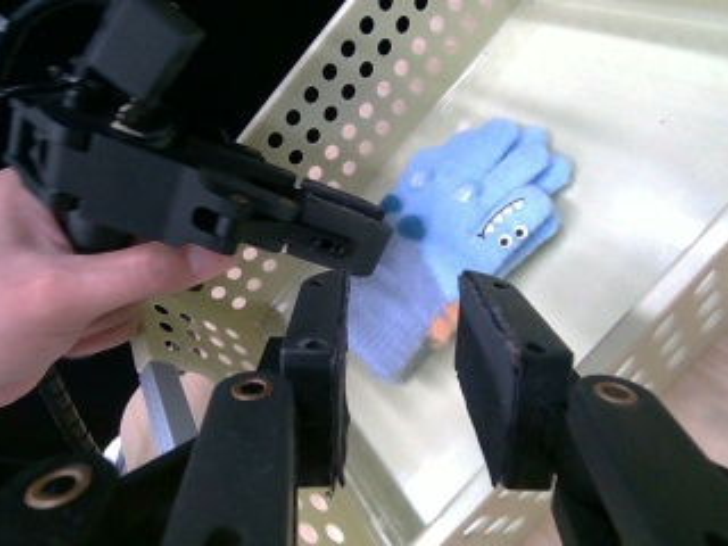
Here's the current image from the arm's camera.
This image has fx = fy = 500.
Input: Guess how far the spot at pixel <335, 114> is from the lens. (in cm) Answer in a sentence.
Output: The depth of the spot at pixel <335, 114> is 26.8 cm.
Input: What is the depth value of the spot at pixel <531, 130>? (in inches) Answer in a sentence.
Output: The distance between the lens and the spot at pixel <531, 130> is 9.3 in.
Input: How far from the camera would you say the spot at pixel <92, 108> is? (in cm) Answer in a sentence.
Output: From the viewpoint of this photo, the spot at pixel <92, 108> is 16.2 cm away.
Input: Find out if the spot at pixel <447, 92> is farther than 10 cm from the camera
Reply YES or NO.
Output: YES
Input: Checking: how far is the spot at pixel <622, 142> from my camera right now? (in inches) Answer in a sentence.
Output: Along the camera's viewing axis, the spot at pixel <622, 142> is 8.4 in out.
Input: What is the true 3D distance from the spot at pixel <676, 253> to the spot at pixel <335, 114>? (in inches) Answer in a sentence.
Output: The Euclidean distance from the spot at pixel <676, 253> to the spot at pixel <335, 114> measures 6.9 in.
